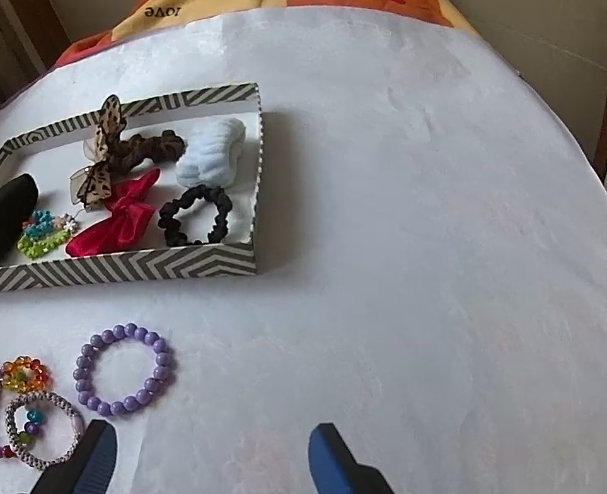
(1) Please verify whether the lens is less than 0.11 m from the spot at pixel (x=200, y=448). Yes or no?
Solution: No.
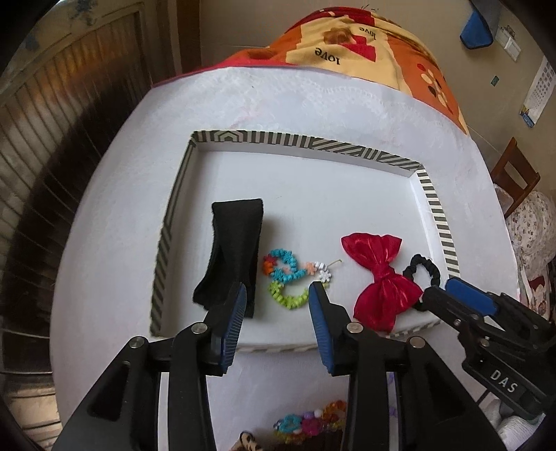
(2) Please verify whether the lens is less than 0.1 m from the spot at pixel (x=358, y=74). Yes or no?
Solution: No.
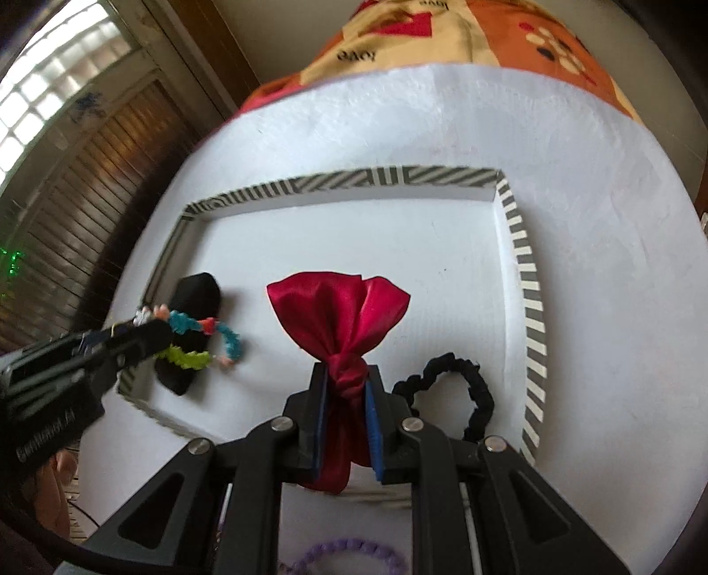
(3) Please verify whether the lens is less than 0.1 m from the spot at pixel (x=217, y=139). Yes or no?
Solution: No.
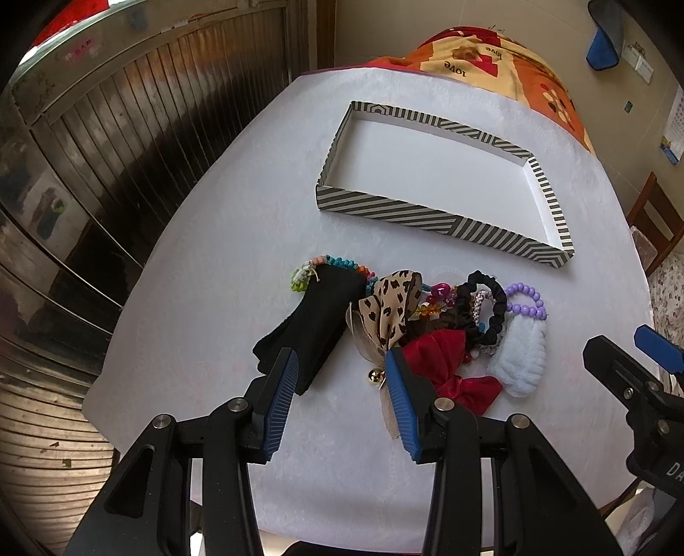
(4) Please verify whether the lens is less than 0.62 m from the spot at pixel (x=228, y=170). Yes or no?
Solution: Yes.
